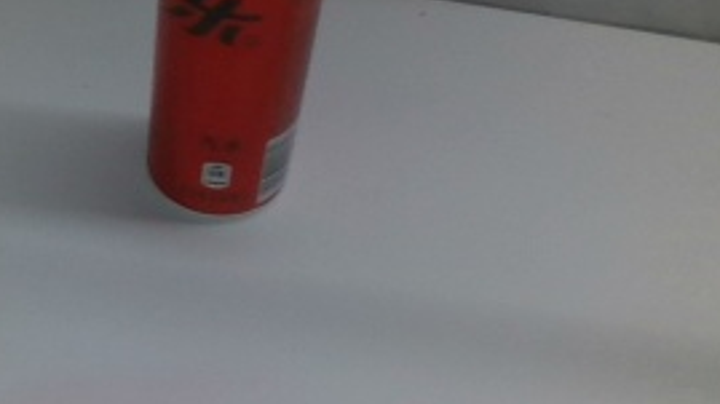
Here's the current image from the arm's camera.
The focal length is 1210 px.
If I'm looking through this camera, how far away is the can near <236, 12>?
roughly 39.0 centimetres
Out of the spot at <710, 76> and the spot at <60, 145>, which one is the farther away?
the spot at <710, 76>
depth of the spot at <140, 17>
roughly 55.2 centimetres
